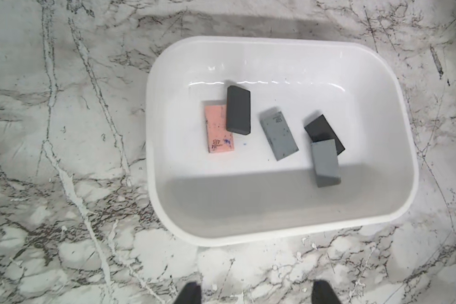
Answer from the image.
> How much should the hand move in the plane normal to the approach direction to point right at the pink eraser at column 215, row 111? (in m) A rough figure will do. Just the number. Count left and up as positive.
[0.04, -0.04]
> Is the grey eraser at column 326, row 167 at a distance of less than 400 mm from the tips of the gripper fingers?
Yes.
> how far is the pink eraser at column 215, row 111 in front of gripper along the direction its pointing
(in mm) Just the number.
214
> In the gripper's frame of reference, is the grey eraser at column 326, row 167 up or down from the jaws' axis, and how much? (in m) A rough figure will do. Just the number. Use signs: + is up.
-0.09
